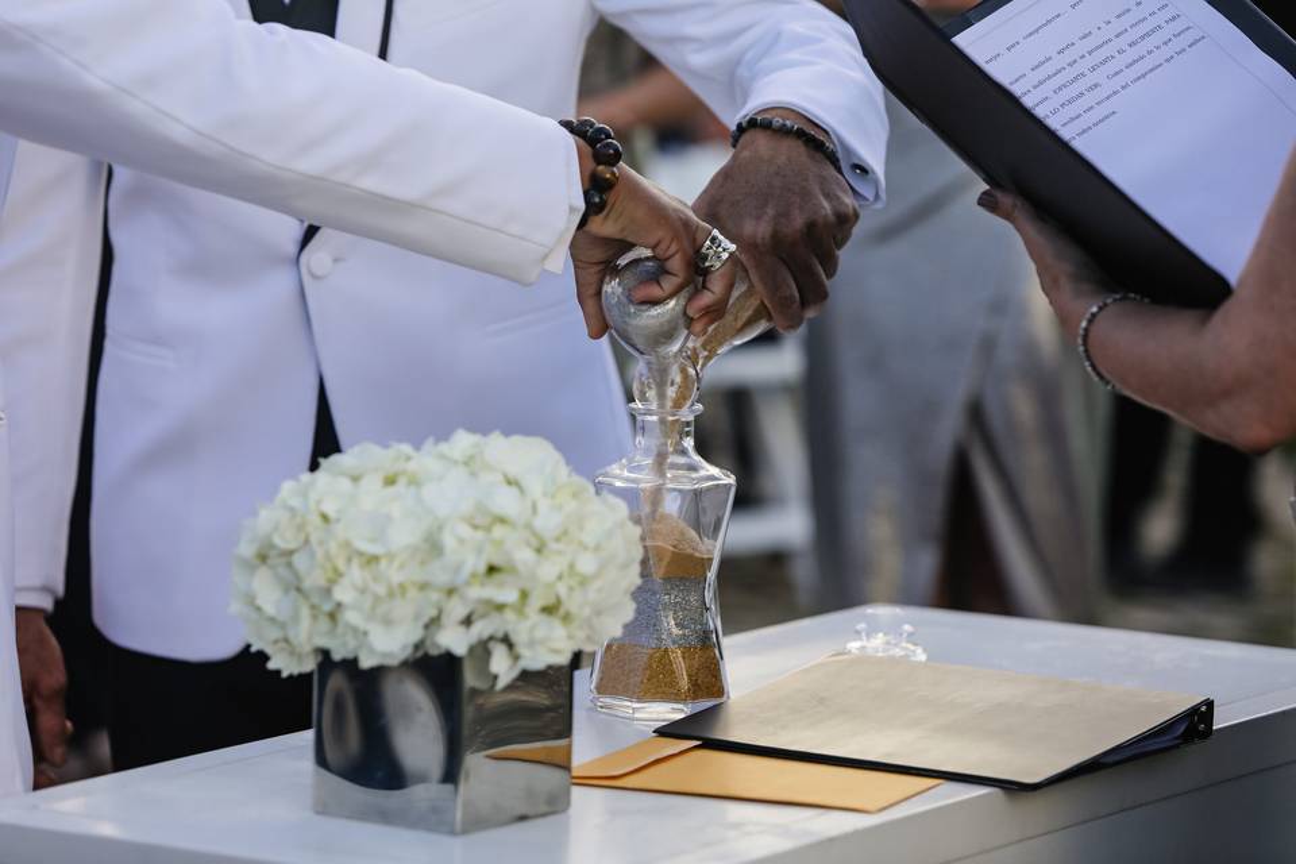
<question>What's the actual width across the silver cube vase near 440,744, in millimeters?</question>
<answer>About 92 mm, judging by the image.</answer>
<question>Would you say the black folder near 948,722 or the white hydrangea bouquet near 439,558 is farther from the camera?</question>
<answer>The more distant is the black folder.</answer>
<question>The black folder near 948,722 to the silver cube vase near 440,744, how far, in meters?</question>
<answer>Around 0.360 m, point to point.</answer>
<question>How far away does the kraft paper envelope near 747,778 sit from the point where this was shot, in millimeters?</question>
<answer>1673 mm or so.</answer>
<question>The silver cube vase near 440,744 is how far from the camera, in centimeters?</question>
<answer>155.5 cm.</answer>
